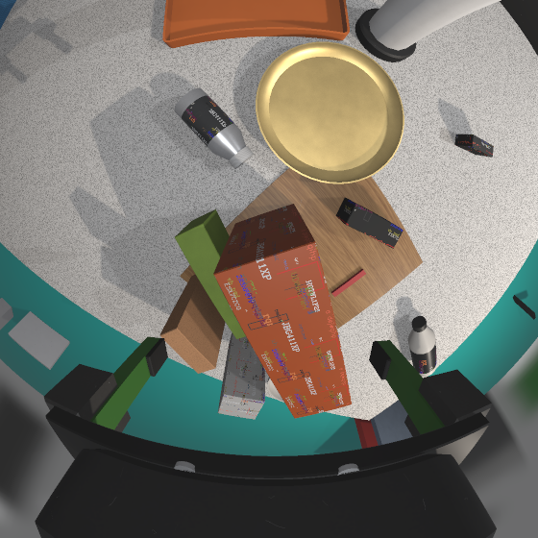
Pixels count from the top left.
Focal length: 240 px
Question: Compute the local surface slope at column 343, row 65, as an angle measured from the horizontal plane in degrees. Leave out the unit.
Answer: 1

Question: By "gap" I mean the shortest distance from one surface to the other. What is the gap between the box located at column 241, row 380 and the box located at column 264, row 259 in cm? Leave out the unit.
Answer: 2.4

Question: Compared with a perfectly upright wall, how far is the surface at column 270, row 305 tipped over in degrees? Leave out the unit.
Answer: 90

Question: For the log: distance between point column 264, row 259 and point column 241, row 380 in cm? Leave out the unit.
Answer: 19.7

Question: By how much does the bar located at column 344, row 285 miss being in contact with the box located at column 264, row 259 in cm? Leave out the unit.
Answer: 1.8

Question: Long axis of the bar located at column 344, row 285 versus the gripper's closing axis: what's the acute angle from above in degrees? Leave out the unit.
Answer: 43

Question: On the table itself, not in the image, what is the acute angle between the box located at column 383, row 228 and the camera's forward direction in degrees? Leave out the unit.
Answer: 67

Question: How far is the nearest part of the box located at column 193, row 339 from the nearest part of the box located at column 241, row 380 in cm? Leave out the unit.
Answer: 3.8

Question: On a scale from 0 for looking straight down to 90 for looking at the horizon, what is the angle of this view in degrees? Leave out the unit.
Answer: 27

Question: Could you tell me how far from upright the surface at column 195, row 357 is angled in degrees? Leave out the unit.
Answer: 89

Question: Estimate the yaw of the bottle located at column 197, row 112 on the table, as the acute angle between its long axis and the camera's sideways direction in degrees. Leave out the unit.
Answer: 51

